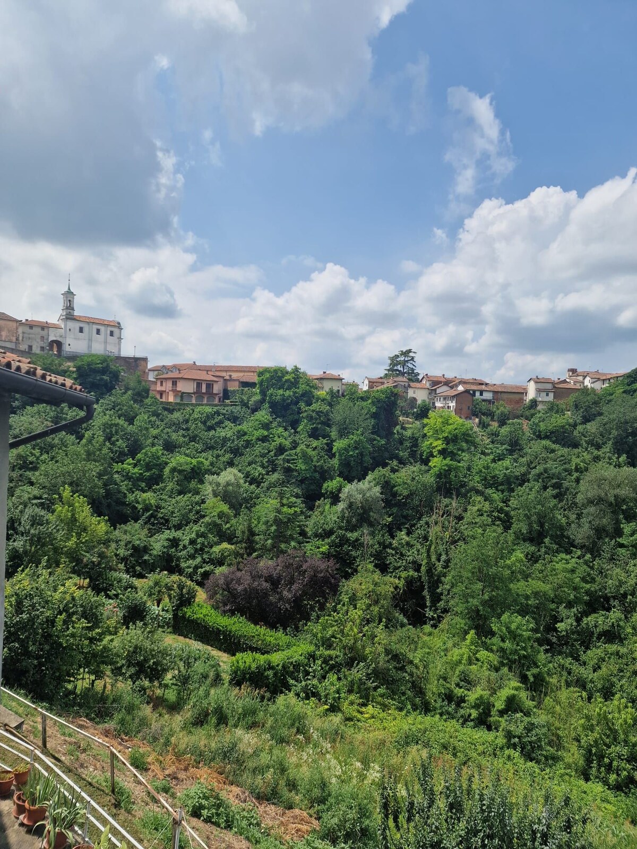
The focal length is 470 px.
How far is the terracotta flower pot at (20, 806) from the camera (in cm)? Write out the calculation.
Opposite edges: (20, 790), (18, 819)
True size: about 31.0 cm
Apparent size = sqrt((20 - 18)^2 + (819 - 790)^2) = 29 px
Depth = focal length * true size / apparent size = 470 * 31.0 / 29 = 502.4 cm
